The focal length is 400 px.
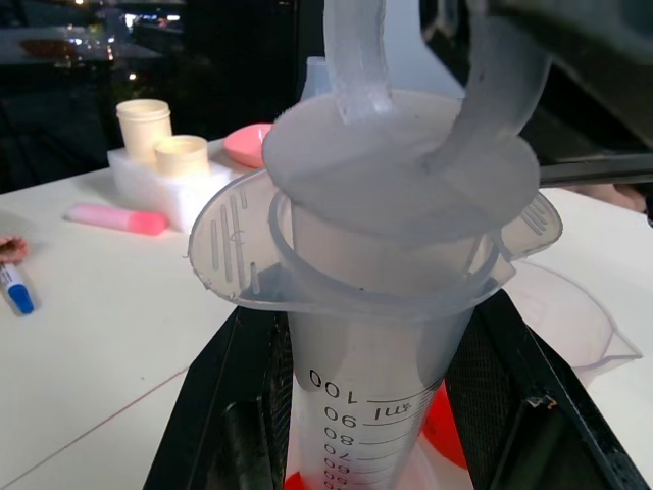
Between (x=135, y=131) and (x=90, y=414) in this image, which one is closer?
(x=90, y=414)

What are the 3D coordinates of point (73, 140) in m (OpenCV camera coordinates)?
(-0.561, -0.235, 0.867)

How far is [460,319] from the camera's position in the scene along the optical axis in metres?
0.069

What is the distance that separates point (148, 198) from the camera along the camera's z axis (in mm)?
479

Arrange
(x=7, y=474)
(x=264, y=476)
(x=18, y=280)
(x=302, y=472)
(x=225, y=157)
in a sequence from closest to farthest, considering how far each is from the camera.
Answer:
(x=264, y=476)
(x=302, y=472)
(x=7, y=474)
(x=18, y=280)
(x=225, y=157)

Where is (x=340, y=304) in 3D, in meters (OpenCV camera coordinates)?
(0.002, 0.009, 0.062)

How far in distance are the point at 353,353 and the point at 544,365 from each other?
31 millimetres

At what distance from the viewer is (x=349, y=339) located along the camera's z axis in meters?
0.066

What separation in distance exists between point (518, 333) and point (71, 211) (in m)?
0.560

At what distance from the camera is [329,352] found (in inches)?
2.75

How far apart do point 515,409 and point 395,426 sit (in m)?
0.027

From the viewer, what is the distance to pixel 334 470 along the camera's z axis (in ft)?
0.300

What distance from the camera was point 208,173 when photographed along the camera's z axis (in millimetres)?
476

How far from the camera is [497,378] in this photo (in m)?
0.064

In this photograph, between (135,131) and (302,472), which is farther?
(135,131)

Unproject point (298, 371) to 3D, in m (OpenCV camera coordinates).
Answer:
(-0.006, 0.025, 0.080)

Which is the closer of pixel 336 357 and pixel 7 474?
pixel 336 357

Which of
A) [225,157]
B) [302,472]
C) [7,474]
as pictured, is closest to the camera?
[302,472]

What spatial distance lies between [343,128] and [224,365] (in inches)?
1.70

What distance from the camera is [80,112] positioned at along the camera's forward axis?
85.9cm

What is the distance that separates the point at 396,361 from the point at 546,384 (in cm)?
2.3

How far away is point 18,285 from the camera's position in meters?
0.361

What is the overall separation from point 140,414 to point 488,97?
303 mm
